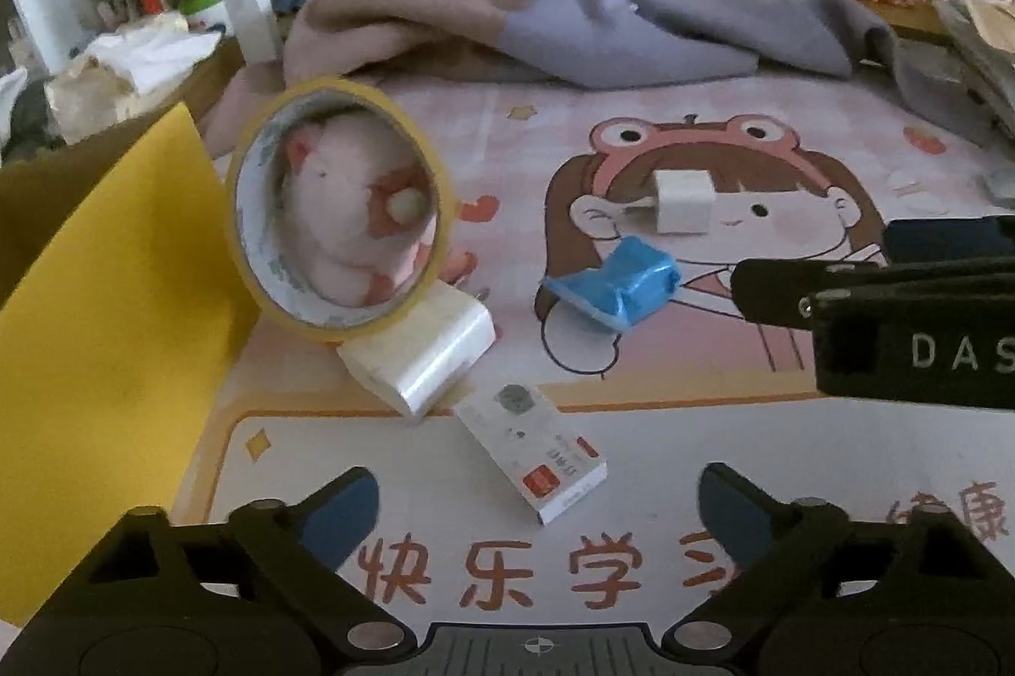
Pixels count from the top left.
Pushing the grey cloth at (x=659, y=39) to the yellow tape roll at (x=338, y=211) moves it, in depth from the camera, closer
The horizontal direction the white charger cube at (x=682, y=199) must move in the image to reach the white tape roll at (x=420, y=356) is left.
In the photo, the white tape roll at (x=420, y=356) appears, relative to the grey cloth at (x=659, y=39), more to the left.
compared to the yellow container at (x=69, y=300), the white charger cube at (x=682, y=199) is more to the right in this shot.
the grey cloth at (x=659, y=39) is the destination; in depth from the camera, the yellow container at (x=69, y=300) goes farther
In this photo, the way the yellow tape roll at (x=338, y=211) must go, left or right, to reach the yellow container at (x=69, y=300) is left.
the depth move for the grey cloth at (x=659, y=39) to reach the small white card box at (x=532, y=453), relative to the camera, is closer
